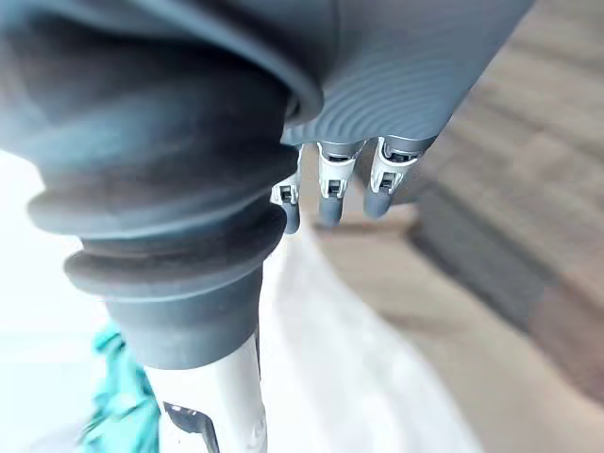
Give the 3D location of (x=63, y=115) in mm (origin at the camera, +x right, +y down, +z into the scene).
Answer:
(-33, -18, 40)

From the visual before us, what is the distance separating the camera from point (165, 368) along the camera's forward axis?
6.8cm

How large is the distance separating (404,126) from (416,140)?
0.015 metres

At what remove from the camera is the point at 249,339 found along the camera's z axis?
75mm

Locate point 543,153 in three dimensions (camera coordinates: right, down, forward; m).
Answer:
(0.437, -0.150, 0.496)

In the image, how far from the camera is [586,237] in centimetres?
44.5

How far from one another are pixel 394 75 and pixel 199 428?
4.12 inches

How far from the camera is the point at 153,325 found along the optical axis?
0.062 metres

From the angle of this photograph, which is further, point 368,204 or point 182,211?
point 368,204

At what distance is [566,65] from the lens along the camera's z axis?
476mm

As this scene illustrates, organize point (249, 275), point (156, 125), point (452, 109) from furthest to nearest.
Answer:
point (452, 109) → point (249, 275) → point (156, 125)

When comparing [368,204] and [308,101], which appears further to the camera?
[368,204]

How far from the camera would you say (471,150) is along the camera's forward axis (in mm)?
585

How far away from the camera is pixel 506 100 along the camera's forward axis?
21.44 inches

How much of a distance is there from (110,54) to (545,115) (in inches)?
26.92

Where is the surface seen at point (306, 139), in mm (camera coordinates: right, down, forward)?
(3, -32, 92)

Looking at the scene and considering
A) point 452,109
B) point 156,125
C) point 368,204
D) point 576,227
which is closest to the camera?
point 156,125

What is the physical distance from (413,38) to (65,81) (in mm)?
64

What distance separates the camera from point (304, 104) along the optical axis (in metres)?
0.065

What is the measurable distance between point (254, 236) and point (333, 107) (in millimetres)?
44

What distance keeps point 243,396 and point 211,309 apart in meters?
0.030

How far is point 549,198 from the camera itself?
485mm

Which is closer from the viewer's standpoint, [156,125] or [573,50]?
[156,125]
